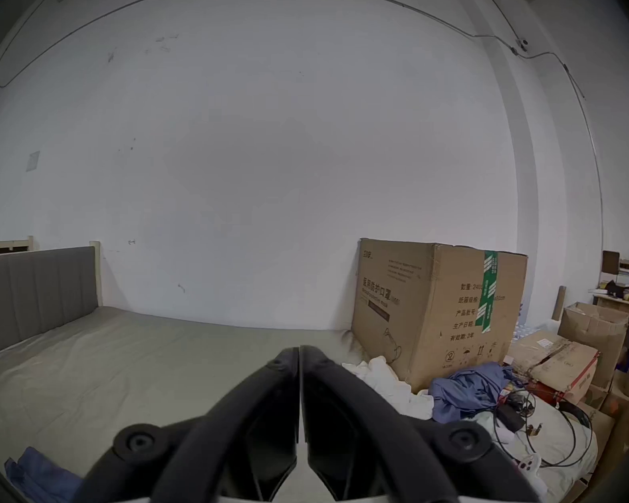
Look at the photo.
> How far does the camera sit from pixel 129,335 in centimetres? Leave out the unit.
72.6
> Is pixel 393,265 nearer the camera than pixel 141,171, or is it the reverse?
pixel 393,265
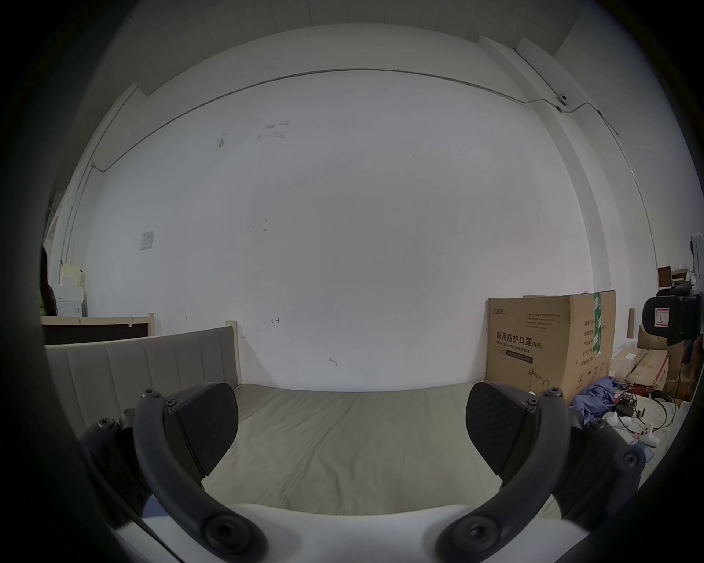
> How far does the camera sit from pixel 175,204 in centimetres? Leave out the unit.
124.9
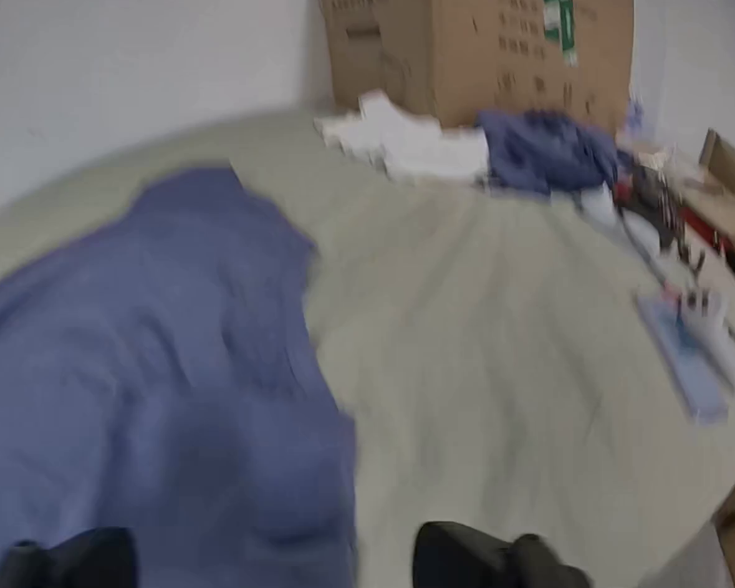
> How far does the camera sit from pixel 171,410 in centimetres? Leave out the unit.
20.4
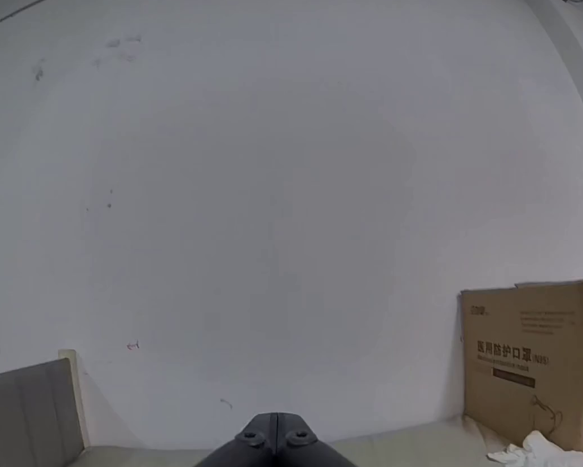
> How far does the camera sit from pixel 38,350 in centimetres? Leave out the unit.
97.3
